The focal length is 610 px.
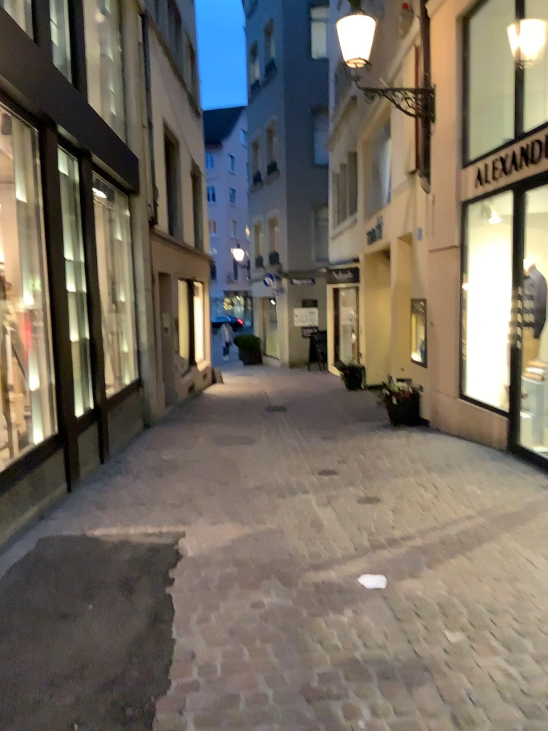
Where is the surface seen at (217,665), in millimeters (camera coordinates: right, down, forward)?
(-221, 1219, 2406)

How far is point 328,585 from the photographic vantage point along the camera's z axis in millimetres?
3121

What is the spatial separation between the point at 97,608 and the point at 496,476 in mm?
3355

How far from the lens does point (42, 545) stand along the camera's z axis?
3.79m

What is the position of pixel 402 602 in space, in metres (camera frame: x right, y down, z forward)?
(0.62, 1.18, 2.93)

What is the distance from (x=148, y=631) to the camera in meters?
2.70

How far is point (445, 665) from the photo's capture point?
2.39 m

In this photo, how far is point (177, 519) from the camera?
14.1ft

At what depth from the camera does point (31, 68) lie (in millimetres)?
4074

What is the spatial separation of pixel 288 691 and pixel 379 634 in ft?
1.85

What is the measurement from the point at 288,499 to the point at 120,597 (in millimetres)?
1915

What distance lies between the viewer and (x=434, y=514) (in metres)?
4.21

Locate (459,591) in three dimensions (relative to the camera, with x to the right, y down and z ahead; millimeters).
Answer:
(936, 1170, 3045)

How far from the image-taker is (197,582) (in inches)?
126

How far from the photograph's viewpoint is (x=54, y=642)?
2607 millimetres
